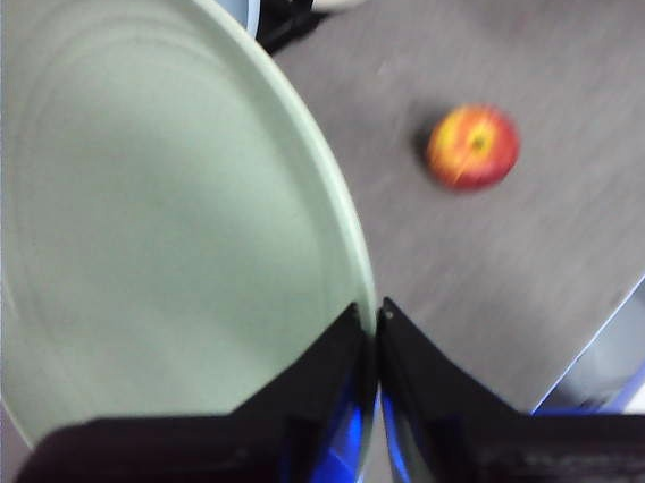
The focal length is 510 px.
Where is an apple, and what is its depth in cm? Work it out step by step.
Position in the image: (472, 149)
Endpoints: (427, 147), (518, 147)
Size in the image = 518 - 427 = 91 px
Real size: about 7.2 cm
Depth = focal length * real size / size in the image = 510 * 7.2 / 91 = 40.4 cm
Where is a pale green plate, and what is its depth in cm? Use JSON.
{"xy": [183, 239], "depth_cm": 16.7}
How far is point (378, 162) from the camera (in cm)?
45.1
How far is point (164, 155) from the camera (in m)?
0.16
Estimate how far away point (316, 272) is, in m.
0.14
